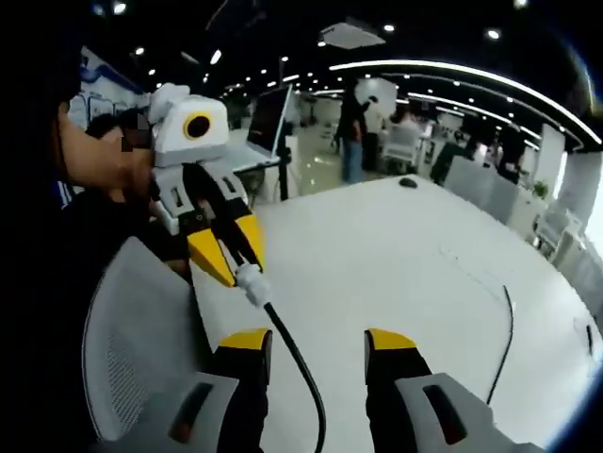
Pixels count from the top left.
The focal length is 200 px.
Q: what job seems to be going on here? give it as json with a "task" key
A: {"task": "handling a black cable with a white fitting using two grippers"}
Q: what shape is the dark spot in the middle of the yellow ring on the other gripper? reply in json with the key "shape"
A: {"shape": "round"}
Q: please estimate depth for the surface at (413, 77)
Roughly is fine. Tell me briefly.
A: It's 349 centimeters away.
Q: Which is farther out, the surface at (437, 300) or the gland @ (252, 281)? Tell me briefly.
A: Probably the surface at (437, 300).
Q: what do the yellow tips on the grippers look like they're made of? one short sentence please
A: they look like they're made of plastic or rubber.
